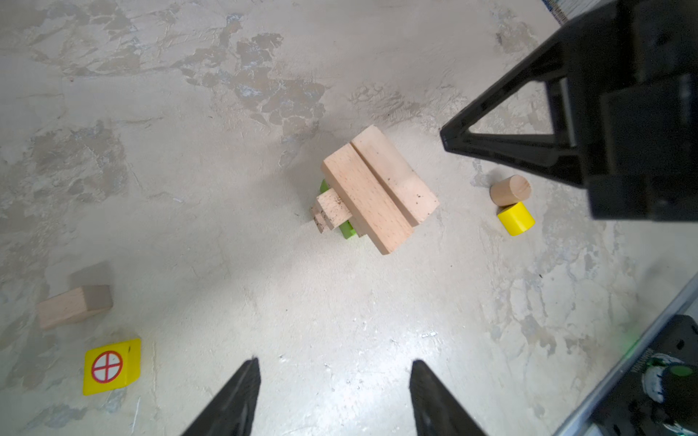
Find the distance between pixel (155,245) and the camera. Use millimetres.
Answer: 232 millimetres from the camera.
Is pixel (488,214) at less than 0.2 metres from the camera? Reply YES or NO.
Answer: NO
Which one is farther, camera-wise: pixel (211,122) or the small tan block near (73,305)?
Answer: That would be pixel (211,122).
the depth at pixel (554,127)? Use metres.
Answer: Pixel (554,127) sits about 0.111 metres away.
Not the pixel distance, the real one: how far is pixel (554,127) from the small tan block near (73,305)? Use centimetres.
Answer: Just about 32.6 centimetres.
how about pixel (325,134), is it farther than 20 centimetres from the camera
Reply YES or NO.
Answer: YES
